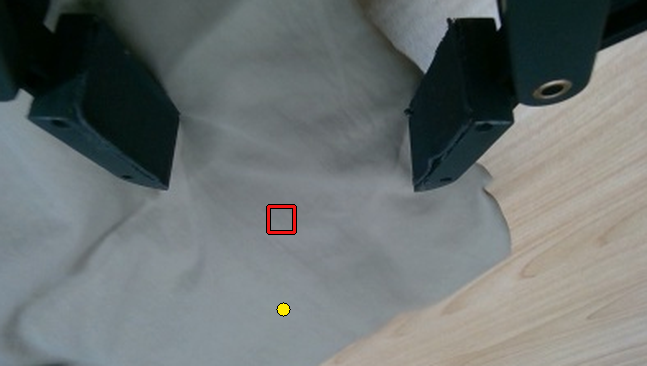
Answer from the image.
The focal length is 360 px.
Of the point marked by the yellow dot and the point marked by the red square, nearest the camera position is the point marked by the red square.
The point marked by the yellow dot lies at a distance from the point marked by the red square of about 6.5 cm.
